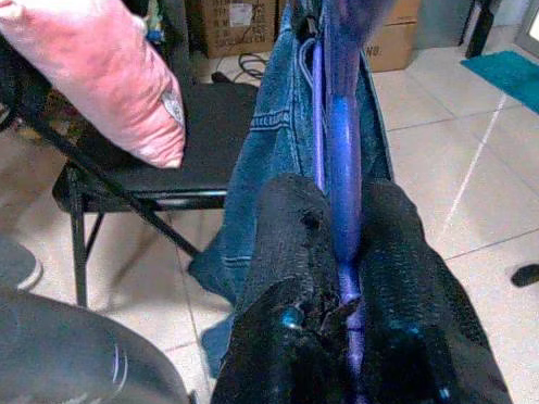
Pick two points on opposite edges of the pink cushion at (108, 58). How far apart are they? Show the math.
Physical size ≈ 16.9 cm
Opposite edges: (69, 98), (142, 25)
Size in pixels = √((142 - 69)² + (98 - 25)²) = 103 px
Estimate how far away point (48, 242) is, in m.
1.091
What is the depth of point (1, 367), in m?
0.290
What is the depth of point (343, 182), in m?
0.073
